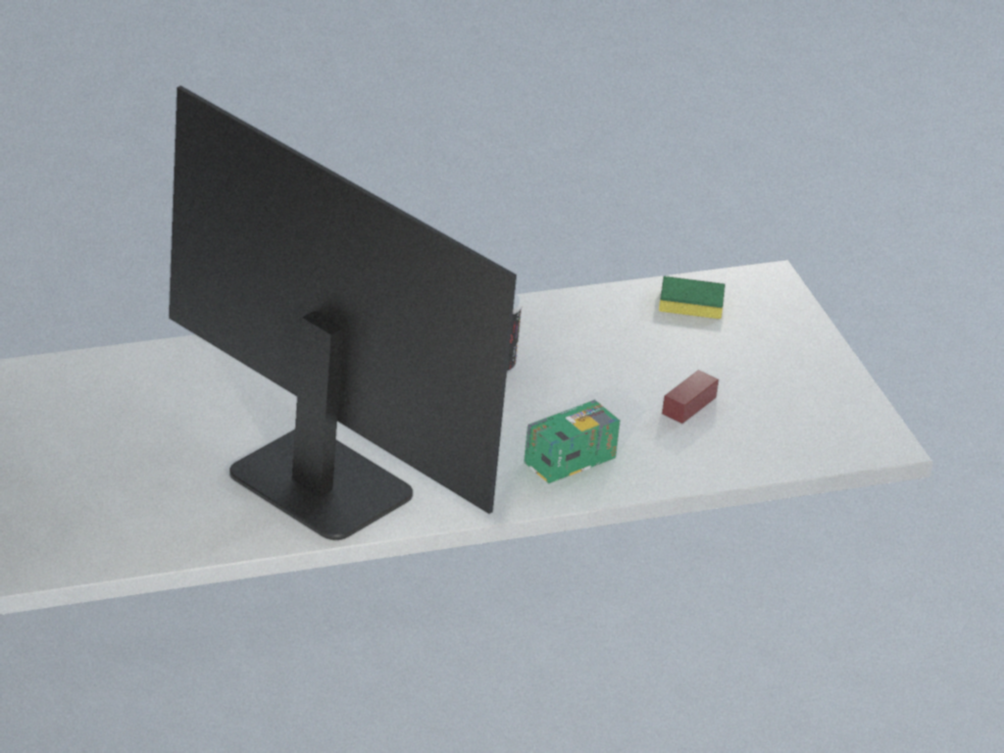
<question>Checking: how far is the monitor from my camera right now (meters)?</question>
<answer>4.9 m.</answer>
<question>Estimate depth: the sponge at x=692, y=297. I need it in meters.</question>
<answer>5.5 m.</answer>
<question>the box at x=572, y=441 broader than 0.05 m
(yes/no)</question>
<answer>Yes.</answer>
